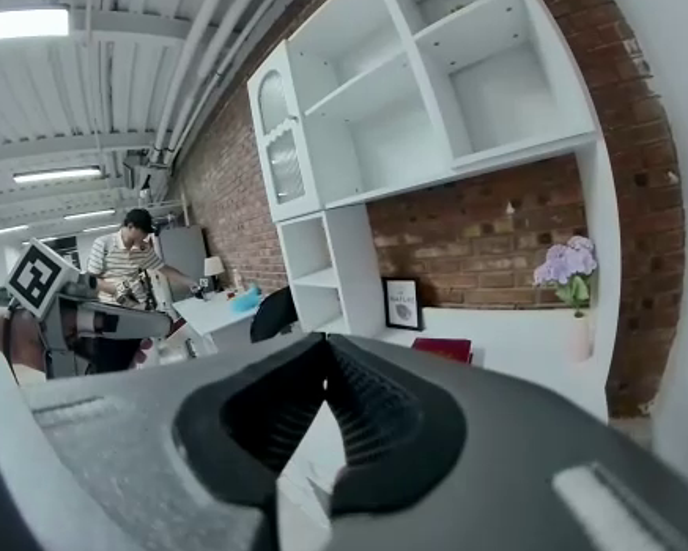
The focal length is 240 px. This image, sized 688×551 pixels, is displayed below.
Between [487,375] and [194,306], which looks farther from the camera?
[194,306]

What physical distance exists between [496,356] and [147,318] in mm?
794

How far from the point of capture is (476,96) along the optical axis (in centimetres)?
51.7

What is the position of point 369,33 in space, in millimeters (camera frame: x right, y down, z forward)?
(116, -877, 597)

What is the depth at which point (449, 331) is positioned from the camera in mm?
827

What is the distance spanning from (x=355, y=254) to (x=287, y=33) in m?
1.340

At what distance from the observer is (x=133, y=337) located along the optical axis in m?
0.214

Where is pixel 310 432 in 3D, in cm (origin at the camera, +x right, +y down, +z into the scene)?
(-7.1, 37.3, 53.6)

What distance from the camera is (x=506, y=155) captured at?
0.366 meters

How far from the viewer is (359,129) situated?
31.47 inches

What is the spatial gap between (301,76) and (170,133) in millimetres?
2409

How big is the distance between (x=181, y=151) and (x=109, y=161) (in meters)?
1.189

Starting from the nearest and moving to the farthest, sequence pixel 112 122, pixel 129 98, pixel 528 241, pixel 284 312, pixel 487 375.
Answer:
1. pixel 487 375
2. pixel 528 241
3. pixel 284 312
4. pixel 129 98
5. pixel 112 122

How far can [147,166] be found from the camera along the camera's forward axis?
2471 mm

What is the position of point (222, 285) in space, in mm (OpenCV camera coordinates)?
(-1331, 154, 2481)

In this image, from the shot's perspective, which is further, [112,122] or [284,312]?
[112,122]

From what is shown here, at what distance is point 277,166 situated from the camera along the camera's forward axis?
2.641 ft

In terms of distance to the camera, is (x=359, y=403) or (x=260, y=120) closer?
(x=359, y=403)

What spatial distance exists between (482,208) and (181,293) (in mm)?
2721

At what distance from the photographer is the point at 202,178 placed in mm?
2203

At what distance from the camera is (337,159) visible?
0.770 m

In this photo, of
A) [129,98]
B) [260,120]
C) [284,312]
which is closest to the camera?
[260,120]

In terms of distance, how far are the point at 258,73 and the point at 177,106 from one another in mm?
1684
